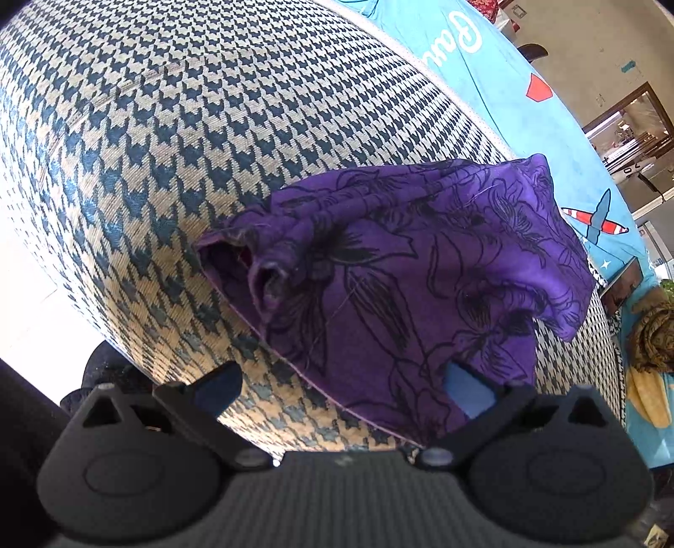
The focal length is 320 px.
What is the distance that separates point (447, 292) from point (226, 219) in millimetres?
139

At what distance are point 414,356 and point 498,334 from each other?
0.087 m

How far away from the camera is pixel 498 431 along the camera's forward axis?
0.213 feet

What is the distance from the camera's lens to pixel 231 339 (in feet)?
0.515

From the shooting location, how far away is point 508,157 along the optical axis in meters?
0.479

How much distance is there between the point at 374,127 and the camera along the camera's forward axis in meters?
0.278

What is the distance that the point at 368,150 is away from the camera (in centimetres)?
25.1

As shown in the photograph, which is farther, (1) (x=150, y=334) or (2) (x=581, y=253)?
(2) (x=581, y=253)

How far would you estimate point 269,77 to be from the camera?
0.747 ft

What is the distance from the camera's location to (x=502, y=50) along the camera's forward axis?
1.271 feet

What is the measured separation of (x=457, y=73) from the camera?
43.7 cm

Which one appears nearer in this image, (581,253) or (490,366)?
(490,366)

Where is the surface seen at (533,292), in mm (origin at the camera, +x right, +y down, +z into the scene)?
(163, 1, 235)

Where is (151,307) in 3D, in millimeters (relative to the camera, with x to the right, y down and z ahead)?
(-107, 9, 151)

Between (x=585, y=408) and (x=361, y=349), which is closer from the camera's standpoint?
(x=585, y=408)

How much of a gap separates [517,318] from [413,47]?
0.498m

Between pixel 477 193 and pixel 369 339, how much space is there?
20.0 centimetres

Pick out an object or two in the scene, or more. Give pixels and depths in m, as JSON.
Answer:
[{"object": "blue printed sheet", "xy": [497, 72], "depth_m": 0.414}, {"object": "houndstooth-covered bed", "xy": [211, 127], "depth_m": 0.169}]
